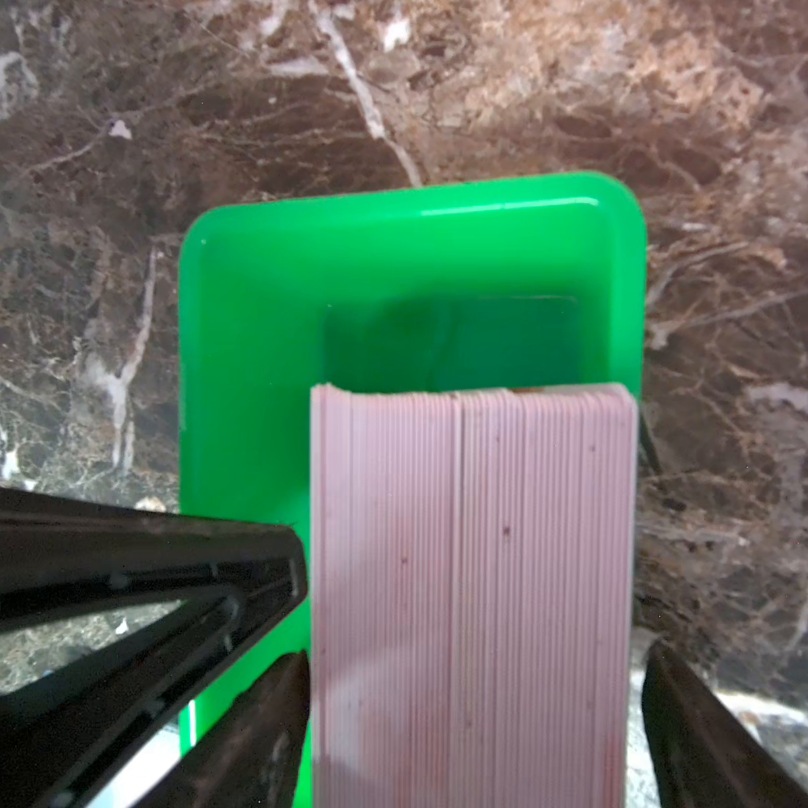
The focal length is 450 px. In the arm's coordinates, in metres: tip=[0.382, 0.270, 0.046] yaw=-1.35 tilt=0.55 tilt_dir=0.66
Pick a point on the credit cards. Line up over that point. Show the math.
Credit cards: pixel (472, 594)
Going straight down, the gripper lands at: (474, 674)
Gap right in the image ≈ 0.005 m
Gap up in the image ≈ 0.022 m
Image right, in the arm's axes = (cos(yaw), sin(yaw)) = (cos(-1.35), sin(-1.35)) = (0.219, -0.976)
Image up, in the arm's axes = (-sin(yaw), cos(yaw)) = (0.976, 0.219)
Move = gap right × image right + gap up × image up = 0.005 × (0.219, -0.976) + 0.022 × (0.976, 0.219) = (0.023, 0.000) m
Goal = tip + move = (0.382, 0.270) + (0.023, 0.000) = (0.405, 0.270) m
Distance to move = √(0.023² + 0.000²) = 0.023 m
Lined up already (within 0.02 m)? 0.023 ≥ 0.02, so no
